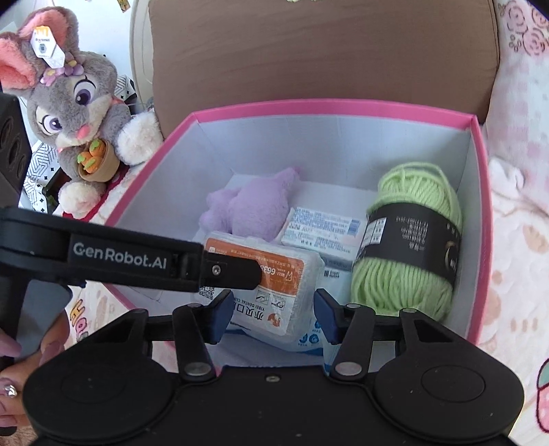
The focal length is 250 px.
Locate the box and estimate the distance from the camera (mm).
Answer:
(480, 206), 104 mm

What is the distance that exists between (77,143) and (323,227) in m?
0.47

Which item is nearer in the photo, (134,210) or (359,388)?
(359,388)

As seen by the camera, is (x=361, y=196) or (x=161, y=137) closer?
(x=361, y=196)

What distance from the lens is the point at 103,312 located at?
288 mm

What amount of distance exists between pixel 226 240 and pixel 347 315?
0.08 m

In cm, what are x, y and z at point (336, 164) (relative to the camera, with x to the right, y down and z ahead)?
(6.2, -7.0, 23.5)

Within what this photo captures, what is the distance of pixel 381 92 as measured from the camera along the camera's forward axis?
0.856ft

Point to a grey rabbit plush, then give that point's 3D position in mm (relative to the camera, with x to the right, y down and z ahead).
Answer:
(69, 113), at (-356, -216, 300)

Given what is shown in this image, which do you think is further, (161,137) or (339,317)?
(161,137)

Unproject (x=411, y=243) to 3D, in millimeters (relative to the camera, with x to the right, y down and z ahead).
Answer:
(82, 3, 135)

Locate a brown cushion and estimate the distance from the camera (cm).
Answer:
(323, 55), 25.0 cm

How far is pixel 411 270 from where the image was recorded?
0.13 meters

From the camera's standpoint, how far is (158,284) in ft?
0.29

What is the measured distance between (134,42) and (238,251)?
0.91m

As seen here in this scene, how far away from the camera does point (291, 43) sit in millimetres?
255

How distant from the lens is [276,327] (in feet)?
0.40

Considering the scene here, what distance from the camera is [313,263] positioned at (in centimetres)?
12.6

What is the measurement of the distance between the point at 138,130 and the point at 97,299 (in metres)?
0.32

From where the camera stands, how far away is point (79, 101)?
1.024ft
